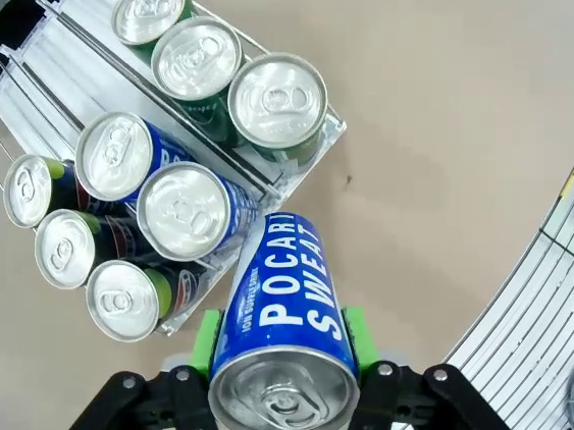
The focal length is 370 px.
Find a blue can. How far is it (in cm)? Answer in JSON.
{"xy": [281, 347], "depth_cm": 9.7}
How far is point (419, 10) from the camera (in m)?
0.321
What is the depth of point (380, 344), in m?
0.323
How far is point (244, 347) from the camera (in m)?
0.101
